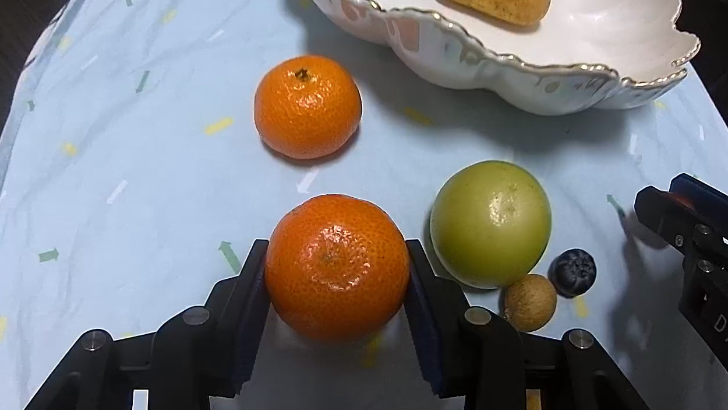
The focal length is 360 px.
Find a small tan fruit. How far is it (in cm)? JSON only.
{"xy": [532, 297], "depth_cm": 11.3}
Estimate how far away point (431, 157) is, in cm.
16.5
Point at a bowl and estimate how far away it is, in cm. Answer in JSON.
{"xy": [607, 44], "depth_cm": 19.3}
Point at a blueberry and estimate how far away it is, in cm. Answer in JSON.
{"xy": [571, 273], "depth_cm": 12.2}
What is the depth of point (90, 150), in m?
0.165
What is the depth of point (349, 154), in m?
0.167
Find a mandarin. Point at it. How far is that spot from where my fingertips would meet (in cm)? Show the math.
Where the fingertips would meet: pixel (334, 251), depth ≈ 13.1 cm
Mandarin: pixel (338, 260), depth ≈ 9.2 cm
Ahead = object depth − fingertip depth = 9.2 − 13.1 = -3.9 cm
Right of the fingertips ≈ 0.1 cm
Down from the fingertips ≈ -0.8 cm
Straight-line distance = √(ahead² + right² + down²) = √((-3.9)² + 0.1² + (-0.8)²) = 4.0 cm
